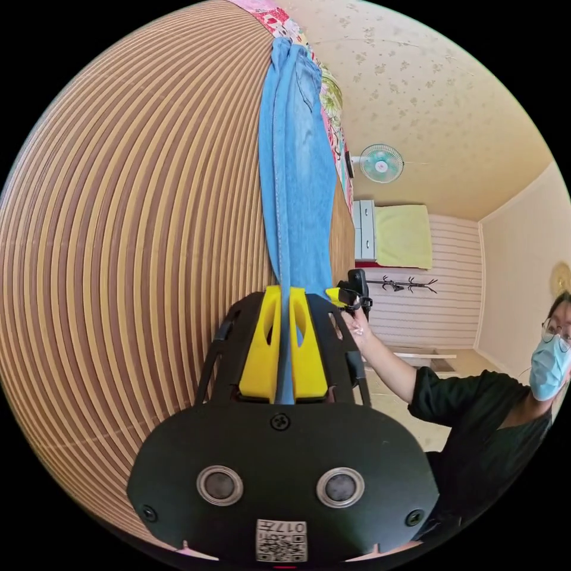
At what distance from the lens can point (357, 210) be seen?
201.2 cm

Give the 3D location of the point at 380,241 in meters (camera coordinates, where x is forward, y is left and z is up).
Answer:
(2.069, -1.273, 0.705)

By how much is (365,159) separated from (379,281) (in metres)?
1.790

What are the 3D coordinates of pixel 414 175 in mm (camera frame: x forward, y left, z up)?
(1236, -1365, 1270)

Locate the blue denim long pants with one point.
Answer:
(297, 178)

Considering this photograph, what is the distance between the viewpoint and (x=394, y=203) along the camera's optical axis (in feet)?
6.315

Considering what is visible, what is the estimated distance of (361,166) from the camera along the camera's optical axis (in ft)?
3.394

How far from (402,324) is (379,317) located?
0.425m

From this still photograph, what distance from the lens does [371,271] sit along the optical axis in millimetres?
2400

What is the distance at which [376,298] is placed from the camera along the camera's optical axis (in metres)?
2.419

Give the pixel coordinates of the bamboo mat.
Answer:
[131, 238]

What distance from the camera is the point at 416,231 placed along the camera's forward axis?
6.094 ft

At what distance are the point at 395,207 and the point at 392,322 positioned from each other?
1.754m

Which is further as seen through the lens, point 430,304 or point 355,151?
point 430,304

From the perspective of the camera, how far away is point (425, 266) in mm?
1843

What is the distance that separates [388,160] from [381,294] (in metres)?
1.950

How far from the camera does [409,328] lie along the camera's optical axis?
223.8 cm
